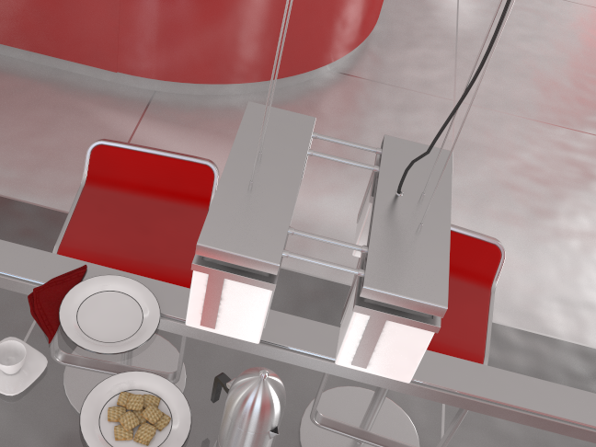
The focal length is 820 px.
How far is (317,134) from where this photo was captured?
3.78 feet

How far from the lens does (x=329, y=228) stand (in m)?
3.53

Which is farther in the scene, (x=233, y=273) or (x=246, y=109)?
(x=246, y=109)

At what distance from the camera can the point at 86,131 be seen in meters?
3.69

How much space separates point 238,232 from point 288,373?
0.82 meters

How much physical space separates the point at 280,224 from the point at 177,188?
1.45 metres

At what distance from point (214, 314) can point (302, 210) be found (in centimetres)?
256

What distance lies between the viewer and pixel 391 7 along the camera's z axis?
502 centimetres

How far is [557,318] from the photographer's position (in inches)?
134

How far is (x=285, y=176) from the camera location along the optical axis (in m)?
1.06

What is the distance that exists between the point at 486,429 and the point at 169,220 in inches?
42.3

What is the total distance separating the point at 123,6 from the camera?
364 centimetres

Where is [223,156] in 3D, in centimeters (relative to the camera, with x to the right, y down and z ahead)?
(-34, -31, 374)

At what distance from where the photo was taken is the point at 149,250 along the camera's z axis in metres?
2.25

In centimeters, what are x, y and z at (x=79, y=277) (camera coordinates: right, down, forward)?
(-49, 12, 180)

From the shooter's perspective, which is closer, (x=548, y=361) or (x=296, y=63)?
(x=548, y=361)

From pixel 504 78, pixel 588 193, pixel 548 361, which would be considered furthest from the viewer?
pixel 504 78

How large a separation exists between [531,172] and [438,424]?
2.60 m

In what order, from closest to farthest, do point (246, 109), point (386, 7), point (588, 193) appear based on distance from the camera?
point (246, 109) < point (588, 193) < point (386, 7)

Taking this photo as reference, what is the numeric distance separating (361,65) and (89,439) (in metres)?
3.32

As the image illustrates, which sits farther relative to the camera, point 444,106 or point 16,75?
point 444,106

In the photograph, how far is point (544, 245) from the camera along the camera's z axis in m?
3.72

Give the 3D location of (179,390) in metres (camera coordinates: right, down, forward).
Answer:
(-0.24, 0.34, 1.64)
